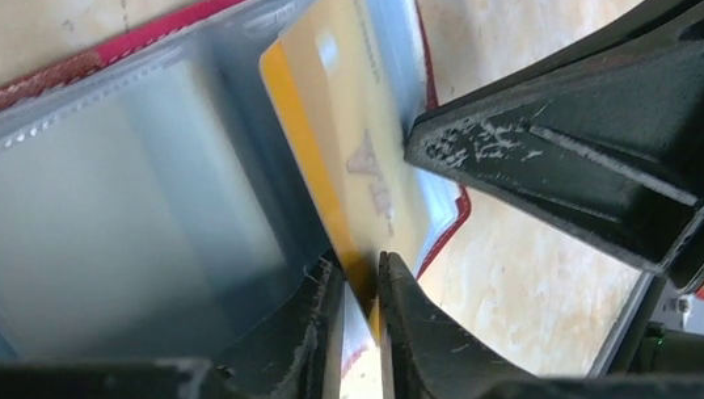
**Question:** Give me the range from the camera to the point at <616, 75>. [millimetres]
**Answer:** 140

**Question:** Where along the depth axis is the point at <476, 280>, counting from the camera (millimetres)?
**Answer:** 222

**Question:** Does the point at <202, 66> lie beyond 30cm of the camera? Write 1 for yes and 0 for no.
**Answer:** 0

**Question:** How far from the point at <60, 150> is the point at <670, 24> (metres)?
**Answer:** 0.143

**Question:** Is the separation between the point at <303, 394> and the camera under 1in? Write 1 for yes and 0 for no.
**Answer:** 0

